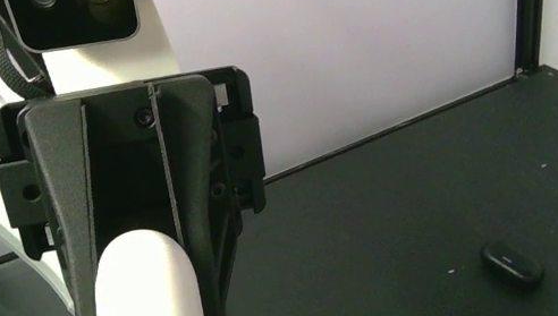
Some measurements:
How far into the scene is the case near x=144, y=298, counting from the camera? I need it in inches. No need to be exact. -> 5
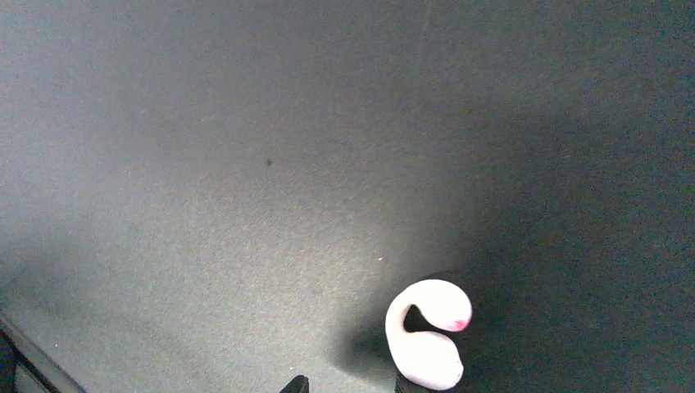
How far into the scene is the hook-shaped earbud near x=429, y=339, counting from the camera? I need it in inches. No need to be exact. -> 4
